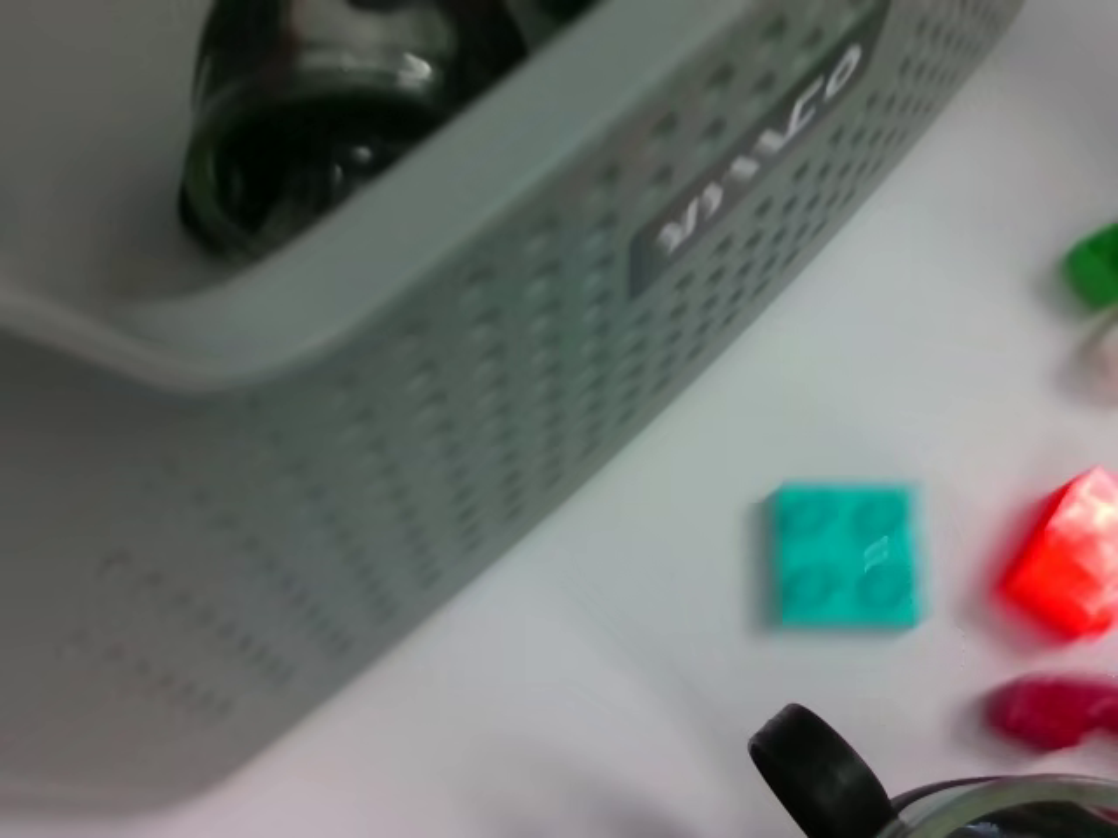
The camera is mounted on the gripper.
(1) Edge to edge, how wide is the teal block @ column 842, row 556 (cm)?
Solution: 3.5 cm.
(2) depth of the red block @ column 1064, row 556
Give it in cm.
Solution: 24.1 cm.
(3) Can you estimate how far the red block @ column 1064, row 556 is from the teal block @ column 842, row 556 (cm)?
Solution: 4.9 cm.
